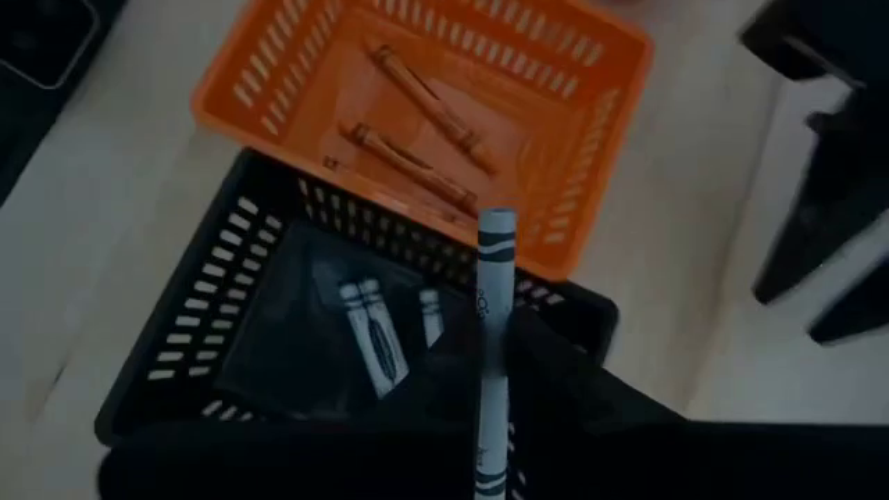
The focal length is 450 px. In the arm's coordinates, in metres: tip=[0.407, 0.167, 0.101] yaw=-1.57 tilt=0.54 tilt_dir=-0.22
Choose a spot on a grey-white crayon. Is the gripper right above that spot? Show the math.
Grey-white crayon: at (489, 321)
Where the gripper would land: (441, 327)
Gap right in the image ≈ -0.003 m
Gap up in the image ≈ 0.001 m
Image right, in the arm's axes = (cos(yaw), sin(yaw)) = (cos(-1.57), sin(-1.57)) = (0.001, -1.000)
Image up, in the arm's axes = (-sin(yaw), cos(yaw)) = (1.000, 0.001)
Move = gap right × image right + gap up × image up = -0.003 × (0.001, -1.000) + 0.001 × (1.000, 0.001) = (0.001, 0.003) m
New position = tip + move = (0.407, 0.167) + (0.001, 0.003) = (0.408, 0.170) m
Distance to move = √(0.001² + 0.003²) = 0.003 m
Lined up (within 0.02 m)? 0.003 < 0.02, so yes
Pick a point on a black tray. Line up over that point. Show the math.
Black tray: at (181, 347)
Where the gripper would land: (441, 327)
Gap right in the image ≈ -0.099 m
Gap up in the image ≈ -0.009 m
Image right, in the arm's axes = (cos(yaw), sin(yaw)) = (cos(-1.57), sin(-1.57)) = (0.001, -1.000)
Image up, in the arm's axes = (-sin(yaw), cos(yaw)) = (1.000, 0.001)
Move = gap right × image right + gap up × image up = -0.099 × (0.001, -1.000) + (-0.009) × (1.000, 0.001) = (-0.009, 0.099) m
New position = tip + move = (0.407, 0.167) + (-0.009, 0.099) = (0.398, 0.266) m
Distance to move = √((-0.009)² + 0.099²) = 0.099 m
Lined up before the move (within 0.02 m)? 0.099 ≥ 0.02, so no
